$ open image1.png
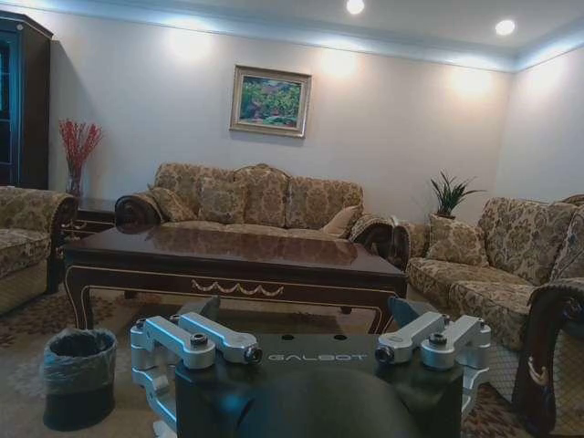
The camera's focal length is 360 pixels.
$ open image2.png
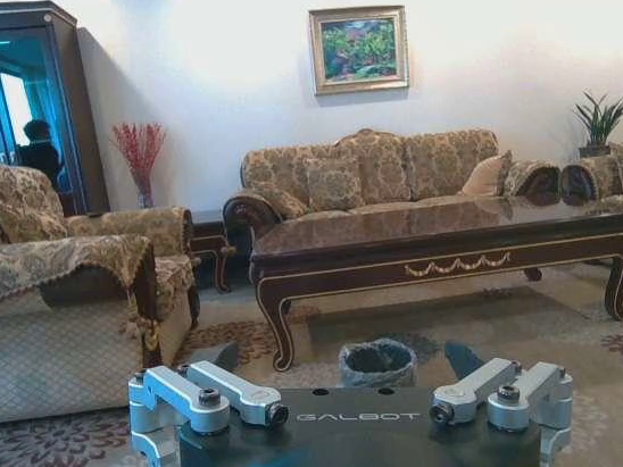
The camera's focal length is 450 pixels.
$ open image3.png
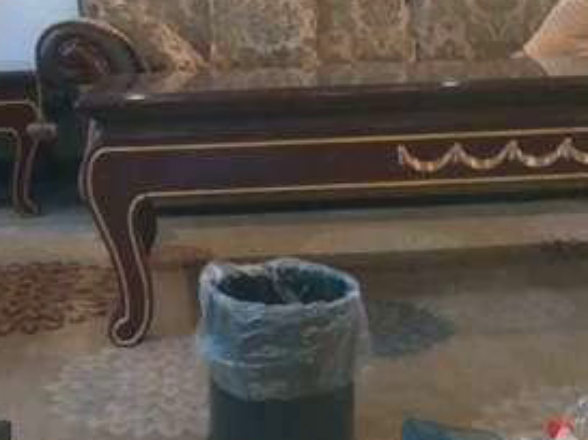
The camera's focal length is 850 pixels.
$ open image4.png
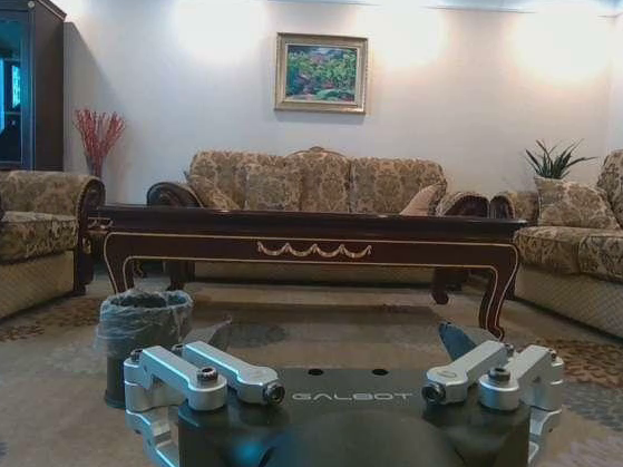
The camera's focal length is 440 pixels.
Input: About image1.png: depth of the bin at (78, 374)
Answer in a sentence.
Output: As far as I can tell, the bin at (78, 374) is 4 ft from the camera.
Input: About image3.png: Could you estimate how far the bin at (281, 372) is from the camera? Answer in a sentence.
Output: Relative to the camera, the bin at (281, 372) sits at a depth of 4 ft.
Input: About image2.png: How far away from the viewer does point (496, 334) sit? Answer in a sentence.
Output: In camera coordinates, point (496, 334) has a depth of 7 ft.
